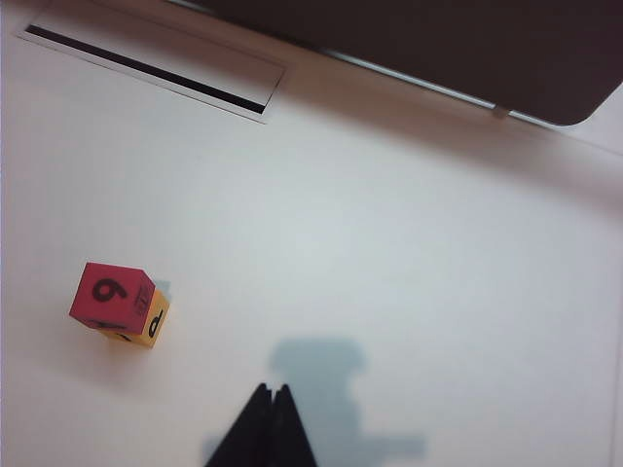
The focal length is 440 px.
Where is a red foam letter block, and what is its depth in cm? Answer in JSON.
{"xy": [113, 296], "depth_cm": 39.8}
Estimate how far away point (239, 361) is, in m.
0.48
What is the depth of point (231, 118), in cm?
61.7
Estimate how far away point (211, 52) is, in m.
0.67
